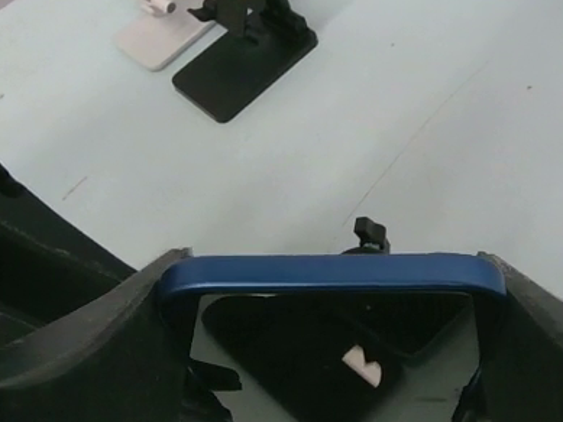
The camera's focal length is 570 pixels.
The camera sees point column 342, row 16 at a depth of 19.2 inches.
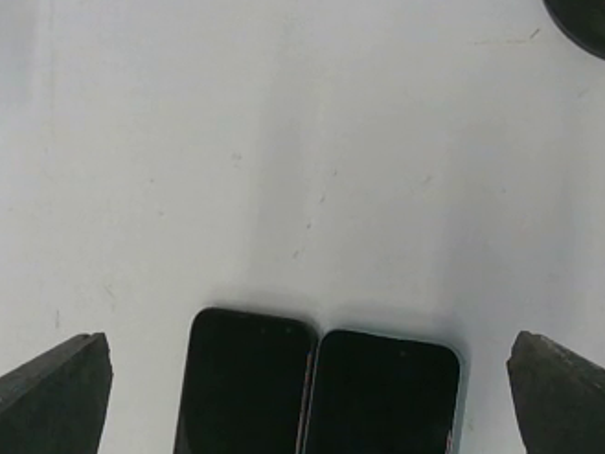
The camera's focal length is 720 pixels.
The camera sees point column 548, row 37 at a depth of 13.4 inches.
